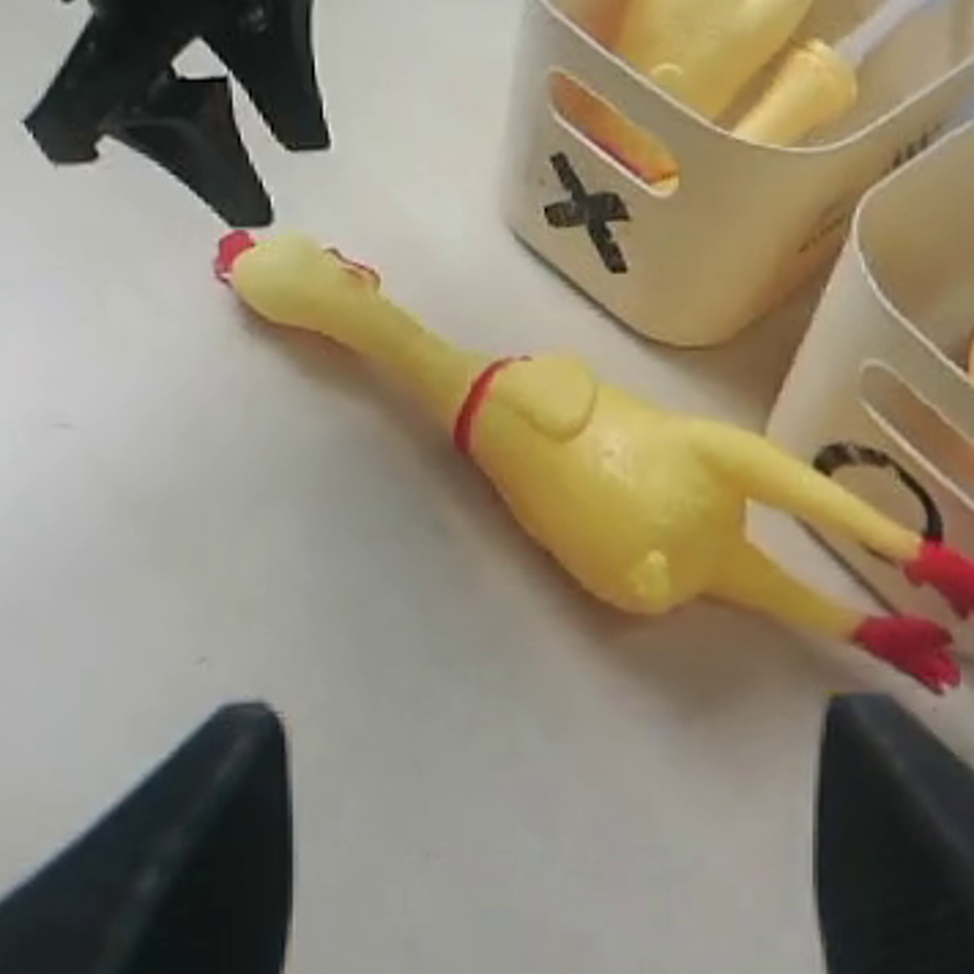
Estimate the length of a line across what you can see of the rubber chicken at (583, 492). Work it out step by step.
Physical size ≈ 7.2 cm
Opposite edges: (555, 557), (626, 394)
Apparent size = √((626 − 555)² + (557 − 394)²) = 178 px
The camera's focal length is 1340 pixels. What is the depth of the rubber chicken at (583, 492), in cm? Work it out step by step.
Depth = focal length × physical size ÷ apparent size = 1340 × 7.2 ÷ 178 = 54.2 cm
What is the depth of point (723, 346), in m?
0.686
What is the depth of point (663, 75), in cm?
67.0
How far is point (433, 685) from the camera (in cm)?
53.6
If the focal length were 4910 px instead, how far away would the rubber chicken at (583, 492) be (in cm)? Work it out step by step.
Depth = focal length × physical size ÷ apparent size = 4910 × 7.2 ÷ 178 = 198.6 cm
